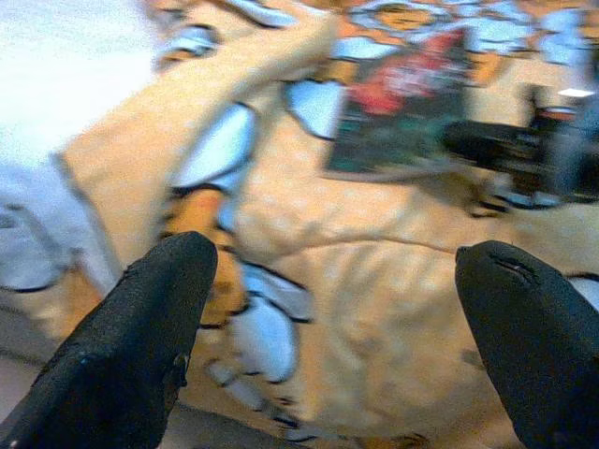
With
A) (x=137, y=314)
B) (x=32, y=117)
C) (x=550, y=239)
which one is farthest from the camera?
(x=32, y=117)

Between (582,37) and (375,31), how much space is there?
323 millimetres

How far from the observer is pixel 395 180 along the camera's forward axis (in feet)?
1.177

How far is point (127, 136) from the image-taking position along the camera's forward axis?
36.2cm

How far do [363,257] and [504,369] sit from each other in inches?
9.61

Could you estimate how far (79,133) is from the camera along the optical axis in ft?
1.256

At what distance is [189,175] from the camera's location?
338 millimetres

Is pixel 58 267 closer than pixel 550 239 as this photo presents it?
No

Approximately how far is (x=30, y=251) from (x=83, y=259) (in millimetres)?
65

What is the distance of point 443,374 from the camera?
13.44 inches

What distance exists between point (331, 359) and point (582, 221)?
247 millimetres

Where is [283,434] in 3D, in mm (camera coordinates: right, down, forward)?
(-29, 285, 529)

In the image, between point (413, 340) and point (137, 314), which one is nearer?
point (137, 314)

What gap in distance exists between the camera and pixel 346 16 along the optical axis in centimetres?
64.7

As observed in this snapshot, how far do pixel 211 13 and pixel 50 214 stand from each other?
29.3cm

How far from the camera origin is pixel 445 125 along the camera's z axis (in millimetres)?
345

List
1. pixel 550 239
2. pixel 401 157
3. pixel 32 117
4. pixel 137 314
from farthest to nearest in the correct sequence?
pixel 32 117
pixel 401 157
pixel 550 239
pixel 137 314

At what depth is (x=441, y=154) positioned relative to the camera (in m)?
0.339

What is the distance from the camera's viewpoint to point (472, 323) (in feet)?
0.313

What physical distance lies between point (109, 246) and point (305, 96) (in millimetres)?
265

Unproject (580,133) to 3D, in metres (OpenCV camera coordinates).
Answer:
(0.181, -0.062, 0.250)

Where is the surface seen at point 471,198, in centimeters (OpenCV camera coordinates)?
(15.1, -2.6, 34.7)

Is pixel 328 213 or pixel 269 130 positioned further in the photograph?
pixel 269 130
